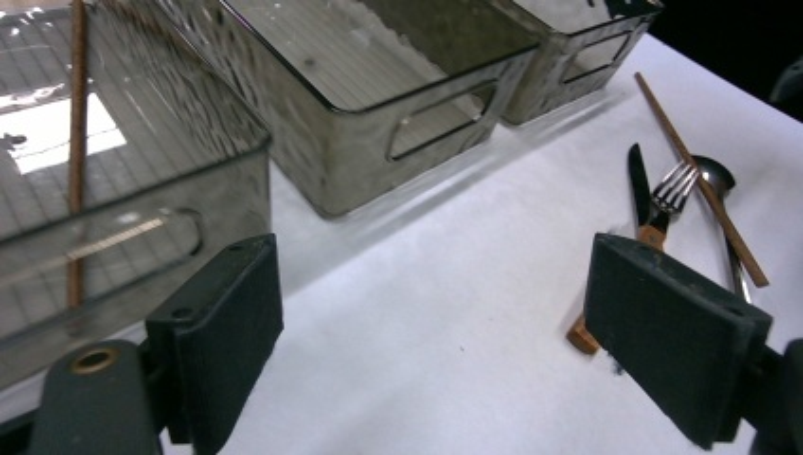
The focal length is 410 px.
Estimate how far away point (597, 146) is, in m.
0.329
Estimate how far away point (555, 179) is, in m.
0.295
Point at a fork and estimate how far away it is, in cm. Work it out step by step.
Location: (671, 194)
Opposite edges: (652, 196), (681, 210)
Apparent size = √((681 - 652)² + (210 - 196)²) = 32 px
Actual size ≈ 2.4 cm
Depth = focal length · actual size / apparent size = 410 · 2.4 / 32 = 30.8 cm
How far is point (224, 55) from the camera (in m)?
0.226
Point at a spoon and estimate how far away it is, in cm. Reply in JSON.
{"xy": [714, 173], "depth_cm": 32.5}
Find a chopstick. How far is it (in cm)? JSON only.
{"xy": [743, 251], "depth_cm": 27.1}
